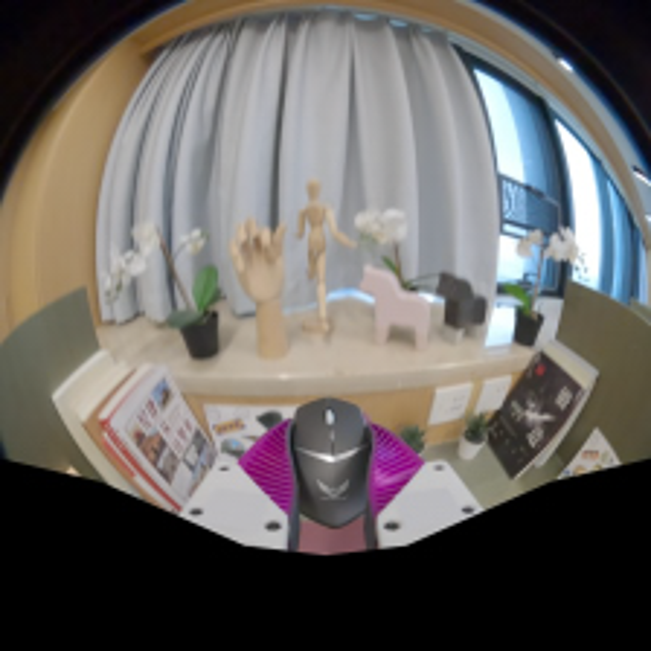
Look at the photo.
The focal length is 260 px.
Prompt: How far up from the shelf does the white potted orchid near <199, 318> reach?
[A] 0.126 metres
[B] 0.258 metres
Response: B

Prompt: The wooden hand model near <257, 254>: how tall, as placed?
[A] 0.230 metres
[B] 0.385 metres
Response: A

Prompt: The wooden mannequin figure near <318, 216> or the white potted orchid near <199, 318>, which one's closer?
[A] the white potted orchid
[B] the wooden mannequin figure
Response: A

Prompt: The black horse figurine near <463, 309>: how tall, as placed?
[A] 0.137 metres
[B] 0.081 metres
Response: A

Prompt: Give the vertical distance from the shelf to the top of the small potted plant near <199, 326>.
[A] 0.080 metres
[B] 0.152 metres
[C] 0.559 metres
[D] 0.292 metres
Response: B

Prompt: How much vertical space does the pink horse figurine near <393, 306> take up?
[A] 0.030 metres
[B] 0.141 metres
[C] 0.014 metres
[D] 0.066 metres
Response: B

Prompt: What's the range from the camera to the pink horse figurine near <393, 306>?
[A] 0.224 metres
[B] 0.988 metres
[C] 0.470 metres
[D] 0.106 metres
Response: C

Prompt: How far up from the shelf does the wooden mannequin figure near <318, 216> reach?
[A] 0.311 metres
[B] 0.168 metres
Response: A

